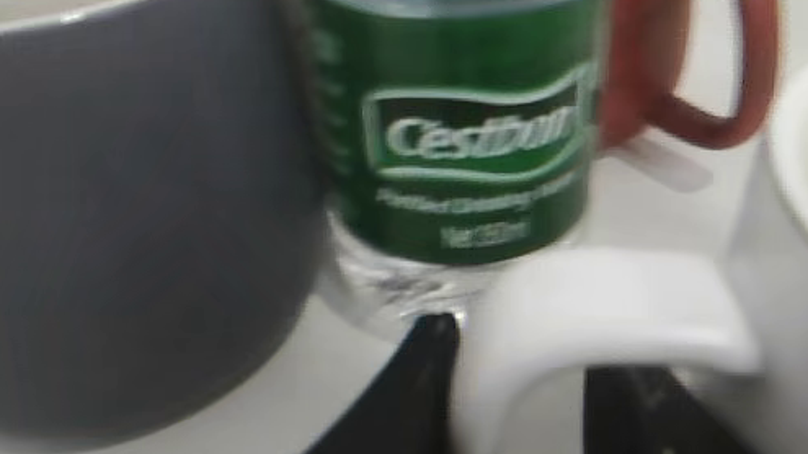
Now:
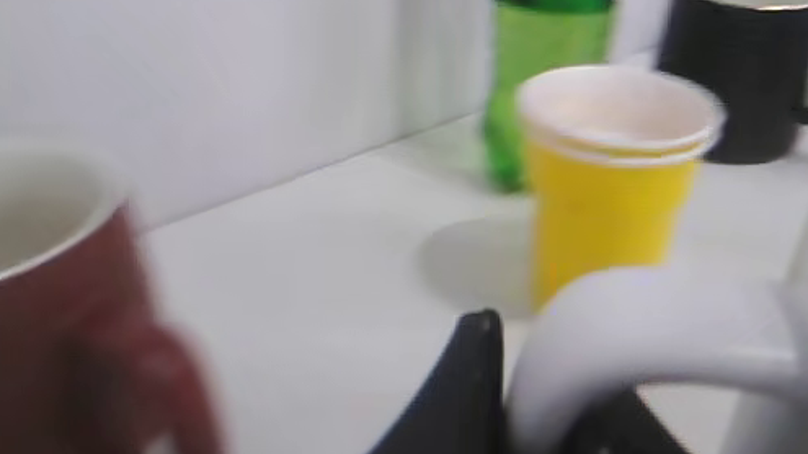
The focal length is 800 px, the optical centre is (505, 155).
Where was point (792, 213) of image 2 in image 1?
out of view
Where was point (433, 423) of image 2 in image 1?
on the gripper
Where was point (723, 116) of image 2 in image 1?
out of view
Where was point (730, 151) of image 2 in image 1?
out of view
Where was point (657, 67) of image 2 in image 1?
out of view
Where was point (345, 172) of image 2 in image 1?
out of view
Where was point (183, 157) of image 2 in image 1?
out of view
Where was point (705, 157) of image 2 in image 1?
out of view
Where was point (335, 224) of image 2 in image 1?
out of view
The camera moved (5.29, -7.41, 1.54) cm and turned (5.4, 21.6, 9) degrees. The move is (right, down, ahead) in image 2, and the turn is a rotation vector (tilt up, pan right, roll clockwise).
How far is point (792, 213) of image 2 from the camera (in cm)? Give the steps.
In image 1: out of view, so can't triangulate
Estimated depth ≈ 39.4 cm
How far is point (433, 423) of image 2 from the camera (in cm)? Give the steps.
In image 1: it moves with the camera, so can't triangulate
Estimated depth ≈ 8.6 cm
